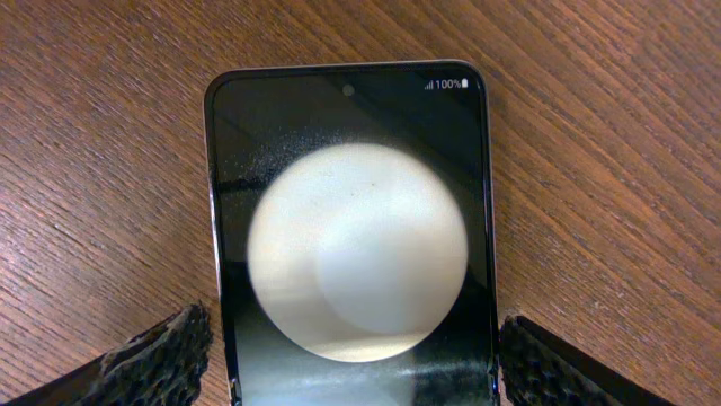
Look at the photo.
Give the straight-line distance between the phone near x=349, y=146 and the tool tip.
about 4.8 centimeters
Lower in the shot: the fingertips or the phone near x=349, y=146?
the fingertips
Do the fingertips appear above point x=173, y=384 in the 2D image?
yes
